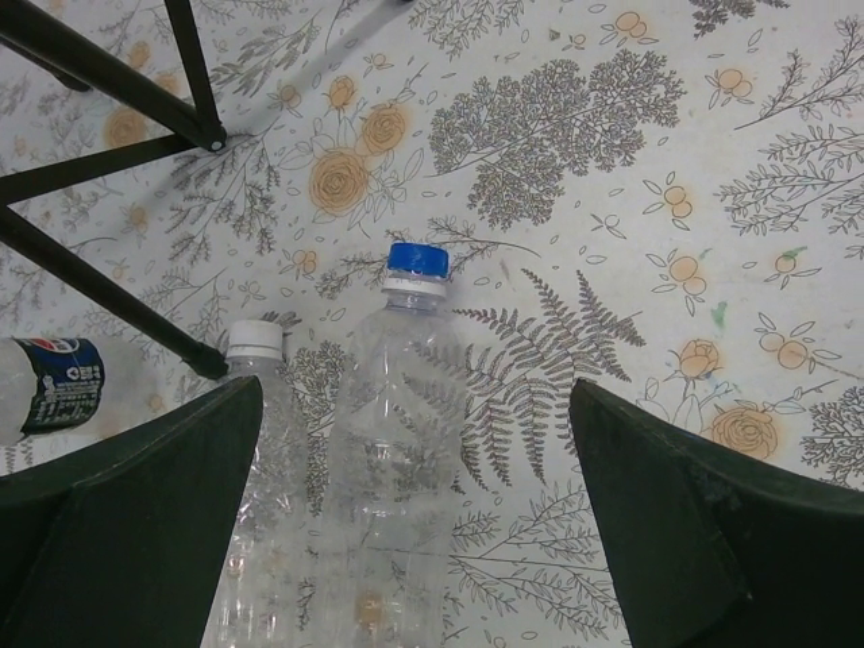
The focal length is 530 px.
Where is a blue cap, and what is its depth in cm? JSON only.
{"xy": [409, 257], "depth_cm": 25.5}
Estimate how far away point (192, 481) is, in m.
0.11
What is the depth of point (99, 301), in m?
0.26
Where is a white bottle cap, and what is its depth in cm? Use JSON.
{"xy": [257, 338], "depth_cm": 29.9}
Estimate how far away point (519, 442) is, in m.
0.28
